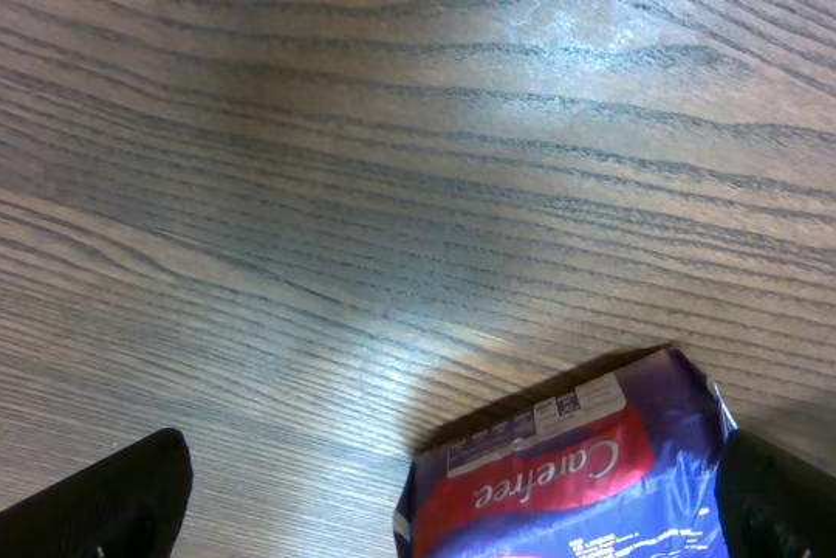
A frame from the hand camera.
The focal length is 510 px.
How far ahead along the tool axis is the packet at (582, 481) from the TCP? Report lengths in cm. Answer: about 4.9 centimetres
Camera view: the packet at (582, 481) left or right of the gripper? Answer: right
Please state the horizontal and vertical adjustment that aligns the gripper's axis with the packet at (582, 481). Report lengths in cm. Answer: right: 4.6 centimetres, down: 6.0 centimetres
